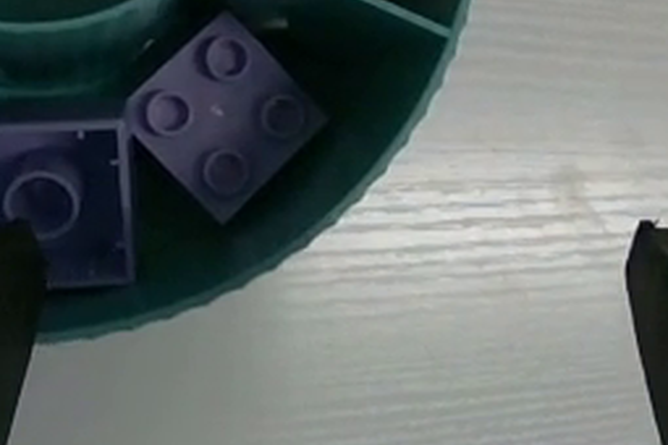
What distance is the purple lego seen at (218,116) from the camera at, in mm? Around 208 mm.
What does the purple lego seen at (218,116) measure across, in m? The purple lego seen at (218,116): about 0.031 m.
